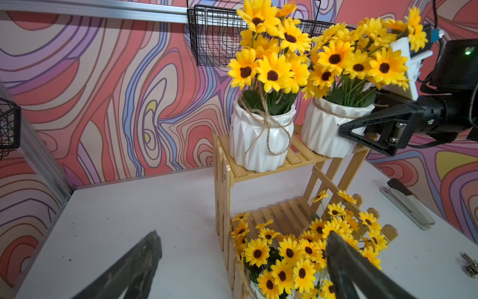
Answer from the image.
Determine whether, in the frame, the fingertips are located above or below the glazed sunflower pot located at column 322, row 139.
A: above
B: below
B
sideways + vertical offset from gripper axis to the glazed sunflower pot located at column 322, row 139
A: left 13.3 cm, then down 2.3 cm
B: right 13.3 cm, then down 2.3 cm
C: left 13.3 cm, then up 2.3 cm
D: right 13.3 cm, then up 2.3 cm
B
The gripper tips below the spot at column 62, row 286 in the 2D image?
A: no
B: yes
A
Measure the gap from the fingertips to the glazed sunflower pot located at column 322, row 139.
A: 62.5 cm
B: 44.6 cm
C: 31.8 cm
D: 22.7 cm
D
